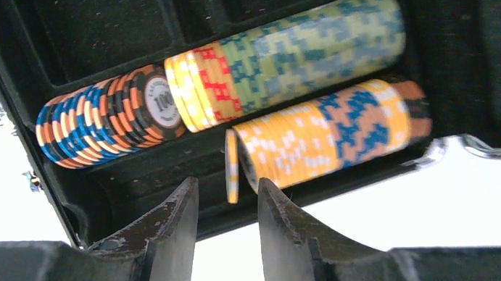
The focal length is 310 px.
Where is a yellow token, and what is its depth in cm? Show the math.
Pixel: (170, 74)
Edges: (165, 59), (192, 132)
Span in pixels = √((192 − 165)² + (132 − 59)²) = 78 px
Actual span ≈ 3.7 cm
Distance from the camera = focal length × actual span ÷ span in pixels = 310 × 3.7 ÷ 78 = 14.7 cm
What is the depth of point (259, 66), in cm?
14.2
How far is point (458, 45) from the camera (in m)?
0.15
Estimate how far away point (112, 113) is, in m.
0.15
